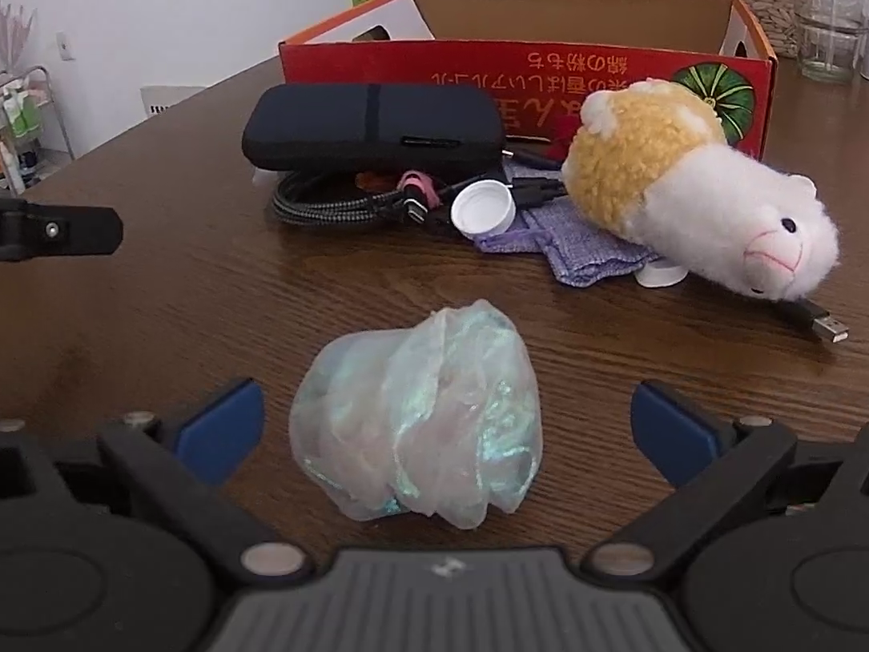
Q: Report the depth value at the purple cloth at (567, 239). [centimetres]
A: Roughly 26cm
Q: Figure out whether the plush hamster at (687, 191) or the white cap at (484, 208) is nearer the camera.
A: The plush hamster
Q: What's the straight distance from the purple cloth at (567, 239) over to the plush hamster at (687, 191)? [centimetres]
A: Roughly 6cm
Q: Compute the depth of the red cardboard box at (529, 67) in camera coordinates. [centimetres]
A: Roughly 34cm
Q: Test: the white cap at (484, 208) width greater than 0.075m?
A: No
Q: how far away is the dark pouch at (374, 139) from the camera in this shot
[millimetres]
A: Roughly 303mm
